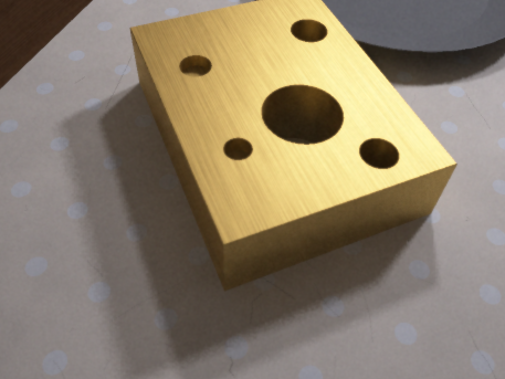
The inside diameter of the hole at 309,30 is 1 in.
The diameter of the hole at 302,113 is 2 in.
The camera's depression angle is 54 degrees.
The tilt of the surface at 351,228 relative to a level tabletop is 90 degrees.
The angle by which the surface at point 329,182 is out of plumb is 90 degrees.
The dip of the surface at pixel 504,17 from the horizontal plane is 21 degrees.
